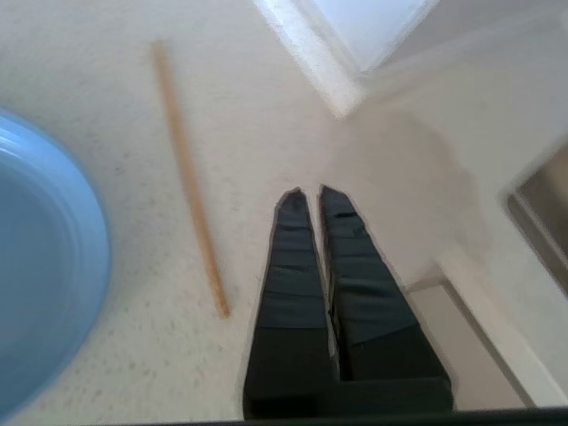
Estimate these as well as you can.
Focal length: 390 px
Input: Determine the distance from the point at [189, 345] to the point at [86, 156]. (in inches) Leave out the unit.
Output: 6.1
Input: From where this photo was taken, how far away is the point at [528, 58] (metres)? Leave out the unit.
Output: 0.564
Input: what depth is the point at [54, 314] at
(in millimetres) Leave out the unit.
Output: 229
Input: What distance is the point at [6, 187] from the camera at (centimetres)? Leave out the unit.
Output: 24.2
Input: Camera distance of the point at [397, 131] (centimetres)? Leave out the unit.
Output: 42.1
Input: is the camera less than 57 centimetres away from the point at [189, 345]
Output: Yes.
